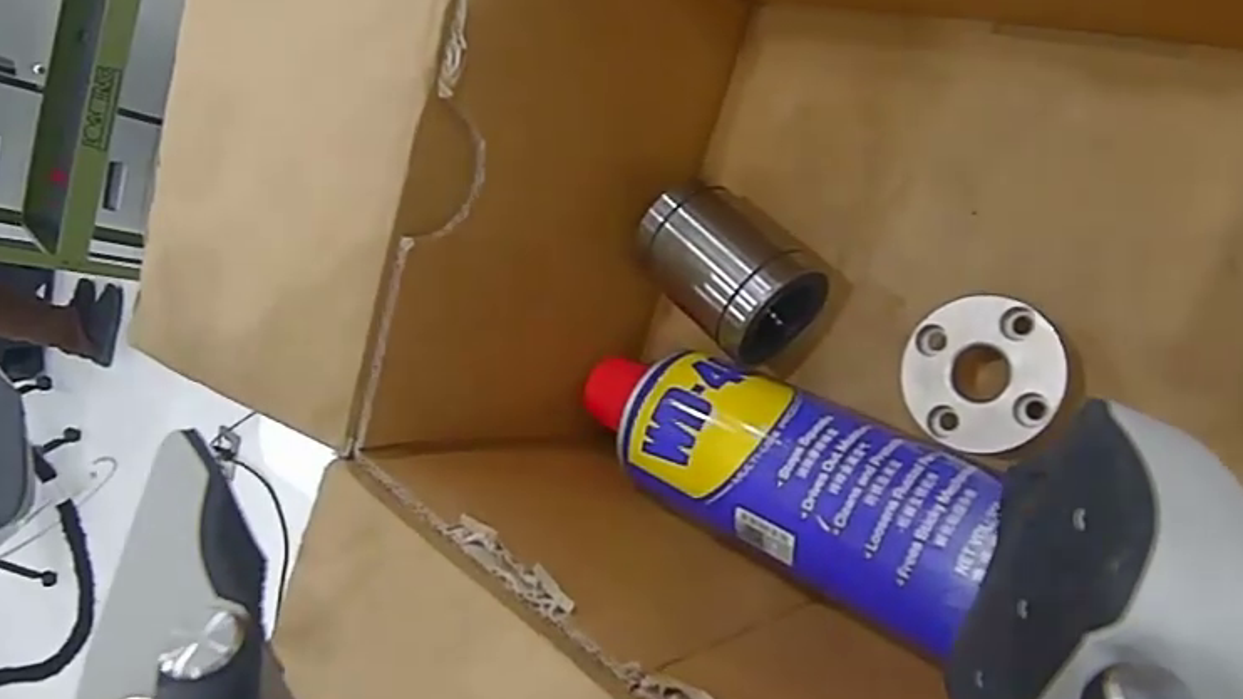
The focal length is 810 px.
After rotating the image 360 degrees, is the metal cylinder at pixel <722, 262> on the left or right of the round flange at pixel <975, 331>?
left
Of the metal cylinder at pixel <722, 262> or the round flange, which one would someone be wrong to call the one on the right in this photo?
the metal cylinder
